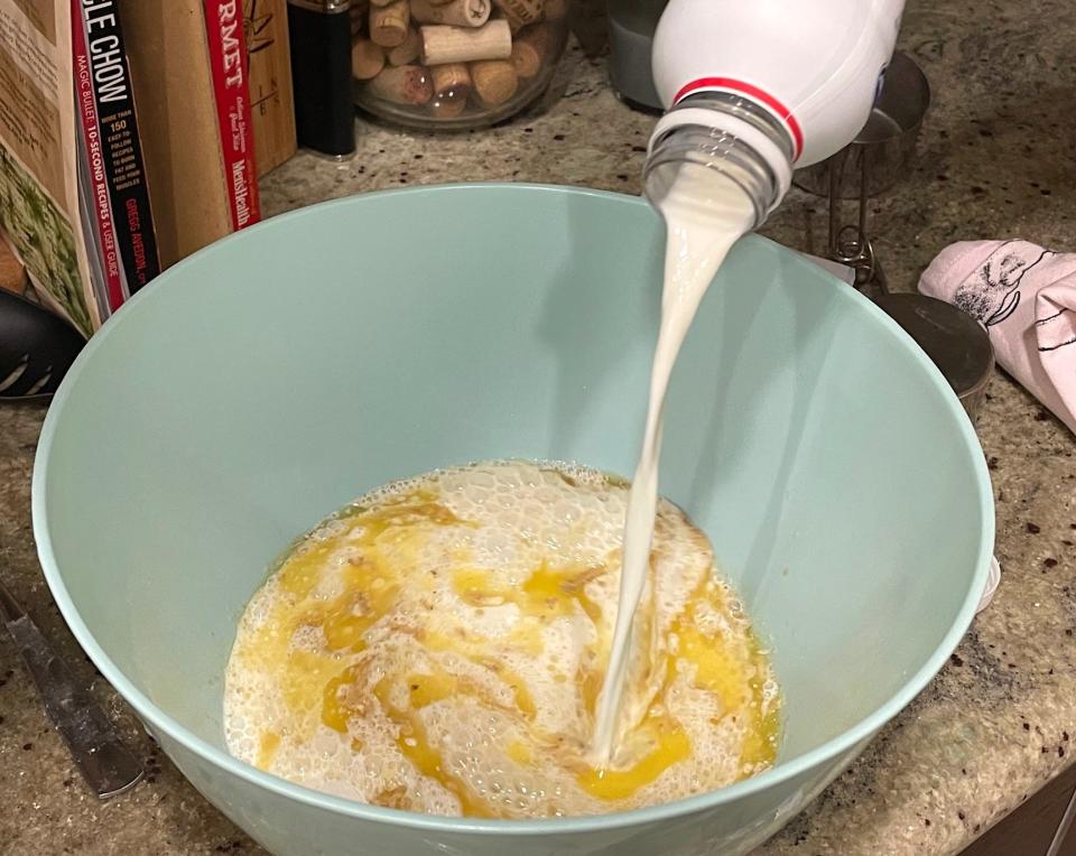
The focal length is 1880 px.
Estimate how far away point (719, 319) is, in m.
0.717
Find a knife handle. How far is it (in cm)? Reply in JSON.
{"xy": [77, 715], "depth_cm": 65.6}
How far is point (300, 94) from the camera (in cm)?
85.9
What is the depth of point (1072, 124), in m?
0.929
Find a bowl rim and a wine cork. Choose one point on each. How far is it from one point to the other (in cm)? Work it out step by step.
Bowl rim: at (502, 827), depth ≈ 51.2 cm
Wine cork: at (465, 43), depth ≈ 83.6 cm
Offset across the image ≈ 28.1 cm
Depth offset = 83.6 − 51.2 = 32.4 cm
Straight-line distance = √(offset across the image² + depth offset²) = √(28.1² + 32.4²) = 42.9 cm
